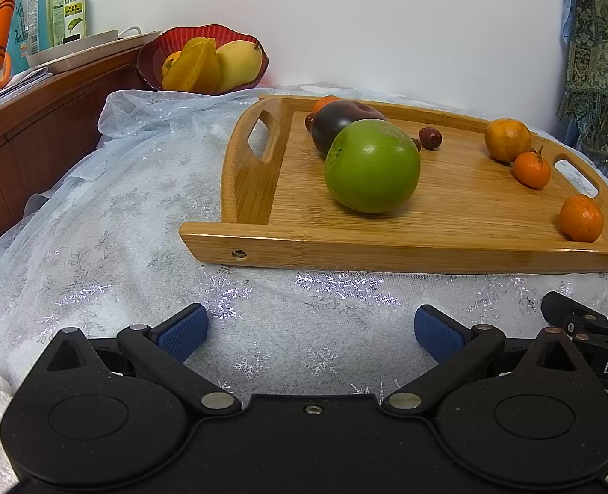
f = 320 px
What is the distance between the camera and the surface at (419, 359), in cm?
The surface at (419, 359) is at a depth of 14.0 cm.
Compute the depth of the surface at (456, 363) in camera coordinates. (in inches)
The distance from the camera to the surface at (456, 363) is 2.9 in.
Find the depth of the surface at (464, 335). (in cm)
From the lens, the surface at (464, 335) is about 9.6 cm away.
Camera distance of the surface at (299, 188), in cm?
The camera sees the surface at (299, 188) at a depth of 22.6 cm.
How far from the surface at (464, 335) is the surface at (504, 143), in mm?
The direct distance between the surface at (504, 143) and the surface at (464, 335) works out to 255 mm.
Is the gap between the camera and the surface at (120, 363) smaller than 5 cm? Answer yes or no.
No.
